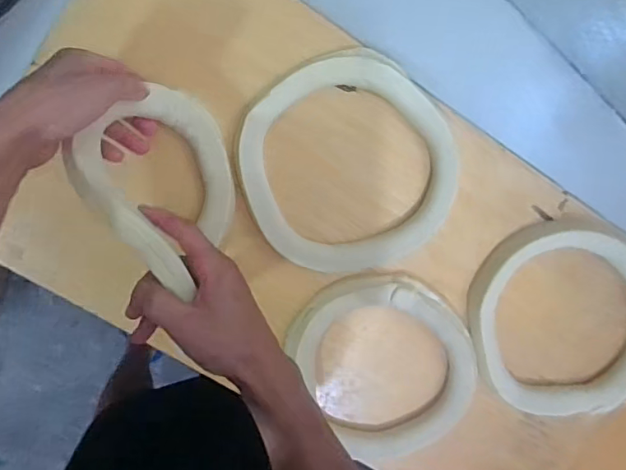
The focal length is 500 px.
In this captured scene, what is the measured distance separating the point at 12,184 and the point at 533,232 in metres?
0.550

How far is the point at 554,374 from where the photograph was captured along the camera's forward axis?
666mm

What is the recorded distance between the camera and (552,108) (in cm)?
59.8

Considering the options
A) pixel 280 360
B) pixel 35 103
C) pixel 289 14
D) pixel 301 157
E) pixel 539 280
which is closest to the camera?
pixel 35 103

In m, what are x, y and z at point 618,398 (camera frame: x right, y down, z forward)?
(0.377, 0.198, 0.672)

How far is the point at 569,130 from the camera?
2.010ft

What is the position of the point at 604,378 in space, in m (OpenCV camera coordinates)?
(0.361, 0.173, 0.671)

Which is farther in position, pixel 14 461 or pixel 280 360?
pixel 14 461

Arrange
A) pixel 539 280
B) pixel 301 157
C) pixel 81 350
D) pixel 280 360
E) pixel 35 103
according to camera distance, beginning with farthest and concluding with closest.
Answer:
pixel 81 350
pixel 539 280
pixel 301 157
pixel 280 360
pixel 35 103

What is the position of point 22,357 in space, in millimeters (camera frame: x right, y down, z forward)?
(-815, 338, 1400)

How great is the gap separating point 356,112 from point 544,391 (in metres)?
0.427

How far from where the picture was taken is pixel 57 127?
348mm

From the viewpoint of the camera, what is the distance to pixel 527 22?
1.785ft

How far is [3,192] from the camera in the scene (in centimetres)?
34.0

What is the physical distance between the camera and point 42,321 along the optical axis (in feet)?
4.546

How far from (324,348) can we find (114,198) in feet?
1.058

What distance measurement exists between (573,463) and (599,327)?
189 mm

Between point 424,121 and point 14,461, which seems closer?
point 424,121

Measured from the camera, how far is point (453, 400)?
2.130ft

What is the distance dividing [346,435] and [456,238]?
27.5cm

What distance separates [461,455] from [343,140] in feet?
1.385

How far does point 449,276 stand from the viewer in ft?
2.029
